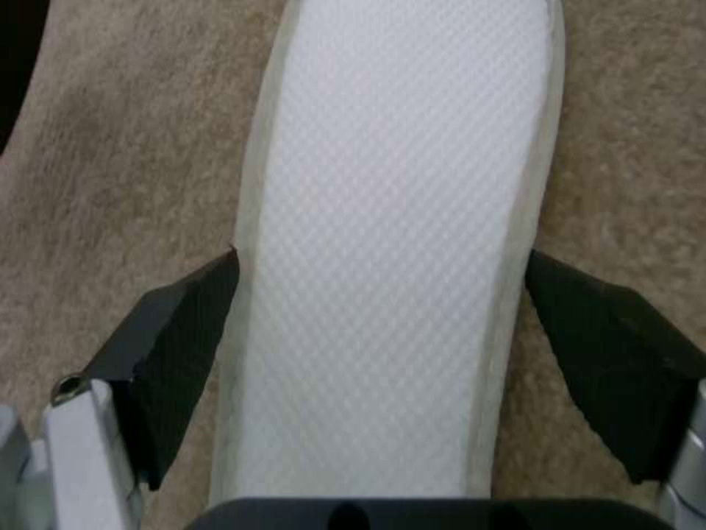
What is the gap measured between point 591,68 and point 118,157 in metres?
0.29

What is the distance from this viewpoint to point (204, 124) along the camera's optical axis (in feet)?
0.73

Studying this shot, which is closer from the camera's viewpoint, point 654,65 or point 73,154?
point 654,65

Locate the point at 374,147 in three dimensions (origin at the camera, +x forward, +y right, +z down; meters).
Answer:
(0.147, 0.009, -0.036)

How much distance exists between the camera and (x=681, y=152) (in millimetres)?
117

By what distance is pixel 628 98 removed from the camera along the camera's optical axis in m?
0.13

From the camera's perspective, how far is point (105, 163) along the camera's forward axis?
0.842 feet

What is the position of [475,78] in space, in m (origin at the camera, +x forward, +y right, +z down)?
(0.142, 0.049, -0.056)

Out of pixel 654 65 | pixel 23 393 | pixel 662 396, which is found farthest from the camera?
pixel 23 393

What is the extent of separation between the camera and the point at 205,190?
20.5 centimetres

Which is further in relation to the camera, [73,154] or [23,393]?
[73,154]

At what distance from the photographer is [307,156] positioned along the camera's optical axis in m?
0.15

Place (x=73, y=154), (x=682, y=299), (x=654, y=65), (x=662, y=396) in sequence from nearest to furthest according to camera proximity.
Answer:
(x=662, y=396) < (x=682, y=299) < (x=654, y=65) < (x=73, y=154)

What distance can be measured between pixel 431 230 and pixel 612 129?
0.07 metres

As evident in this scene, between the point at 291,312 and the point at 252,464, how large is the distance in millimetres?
44

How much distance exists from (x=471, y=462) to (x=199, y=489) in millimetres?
115

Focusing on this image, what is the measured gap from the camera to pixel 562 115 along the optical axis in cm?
13.5

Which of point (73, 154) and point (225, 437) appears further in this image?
point (73, 154)

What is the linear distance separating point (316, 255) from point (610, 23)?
135mm

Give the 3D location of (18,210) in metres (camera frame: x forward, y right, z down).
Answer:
(0.286, -0.272, -0.032)

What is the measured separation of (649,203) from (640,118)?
0.03 m

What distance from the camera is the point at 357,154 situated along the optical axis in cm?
14.8

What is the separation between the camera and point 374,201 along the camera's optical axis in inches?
5.56
